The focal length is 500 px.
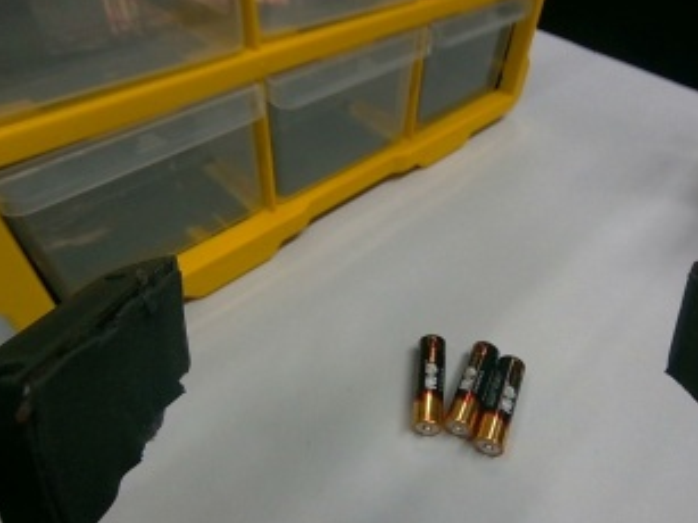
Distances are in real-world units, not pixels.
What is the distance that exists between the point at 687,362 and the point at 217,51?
20.7cm

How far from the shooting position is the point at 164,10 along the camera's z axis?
19.3 centimetres

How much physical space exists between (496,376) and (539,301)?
0.07 metres

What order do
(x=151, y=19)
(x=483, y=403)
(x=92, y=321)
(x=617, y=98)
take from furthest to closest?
(x=617, y=98)
(x=483, y=403)
(x=151, y=19)
(x=92, y=321)

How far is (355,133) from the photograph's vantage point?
0.31 m

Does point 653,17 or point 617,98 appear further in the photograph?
point 653,17

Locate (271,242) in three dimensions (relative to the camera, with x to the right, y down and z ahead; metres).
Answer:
(-0.044, -0.011, 0.293)

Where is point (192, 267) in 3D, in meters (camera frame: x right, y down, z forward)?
(-0.081, 0.003, 0.263)

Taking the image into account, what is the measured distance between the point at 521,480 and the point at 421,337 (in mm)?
80

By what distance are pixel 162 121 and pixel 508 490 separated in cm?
21.5

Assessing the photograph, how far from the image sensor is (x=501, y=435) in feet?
0.70

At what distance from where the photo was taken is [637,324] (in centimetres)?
27.4

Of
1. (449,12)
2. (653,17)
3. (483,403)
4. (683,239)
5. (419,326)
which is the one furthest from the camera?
(653,17)

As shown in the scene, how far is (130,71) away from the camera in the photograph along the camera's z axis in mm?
196

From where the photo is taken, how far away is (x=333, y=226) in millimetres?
324

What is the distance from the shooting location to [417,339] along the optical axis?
0.865ft

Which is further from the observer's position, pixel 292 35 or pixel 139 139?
pixel 292 35

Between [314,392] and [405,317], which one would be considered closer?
[314,392]

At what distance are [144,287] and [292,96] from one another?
0.18m

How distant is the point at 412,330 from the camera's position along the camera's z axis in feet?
0.88

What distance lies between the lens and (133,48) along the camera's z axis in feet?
0.63

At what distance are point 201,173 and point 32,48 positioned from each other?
0.291 feet

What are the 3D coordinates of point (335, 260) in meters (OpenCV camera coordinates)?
(-0.008, -0.001, 0.303)
